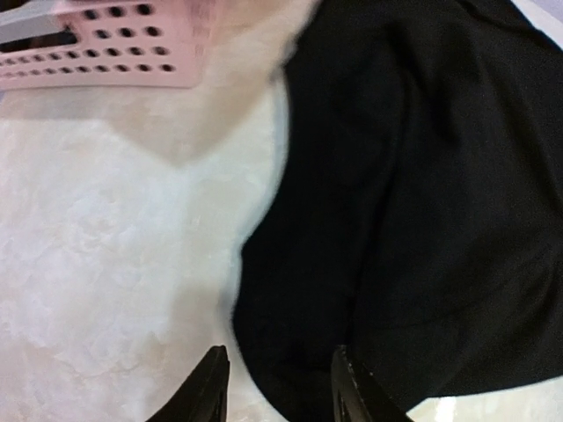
**As seen in the frame, should the pale perforated basket at 57,43 be carried up or down to reach the black garment at 405,245?**
Down.

**Judging by the photo, is the pale perforated basket at 57,43 more to the left or more to the right than the black garment at 405,245?**
Left.

**Moving the gripper 0.2 m ahead, are its fingertips carried past the pale perforated basket at 57,43?**
Yes.

